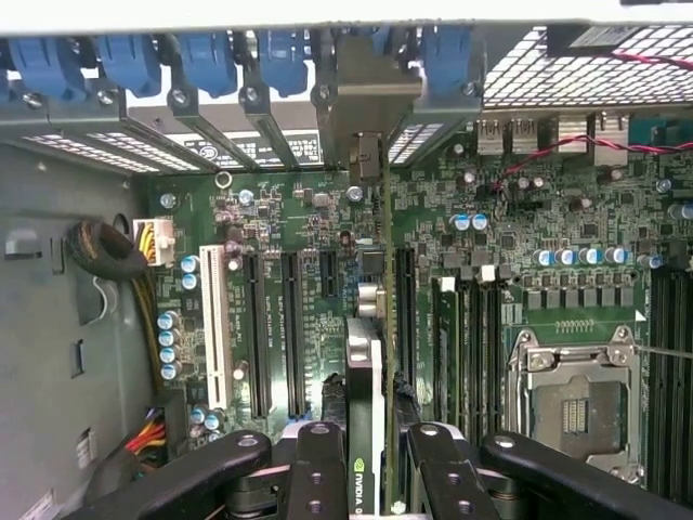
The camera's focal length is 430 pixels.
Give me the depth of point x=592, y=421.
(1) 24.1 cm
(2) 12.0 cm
1
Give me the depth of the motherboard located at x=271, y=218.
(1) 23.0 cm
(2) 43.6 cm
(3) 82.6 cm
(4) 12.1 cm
1
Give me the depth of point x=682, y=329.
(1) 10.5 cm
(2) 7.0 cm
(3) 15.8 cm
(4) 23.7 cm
4
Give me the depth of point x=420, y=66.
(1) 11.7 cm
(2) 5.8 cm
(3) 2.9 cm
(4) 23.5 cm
1
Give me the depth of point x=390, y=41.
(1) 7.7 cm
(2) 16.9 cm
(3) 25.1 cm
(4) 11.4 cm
4
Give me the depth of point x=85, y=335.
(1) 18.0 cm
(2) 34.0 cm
1
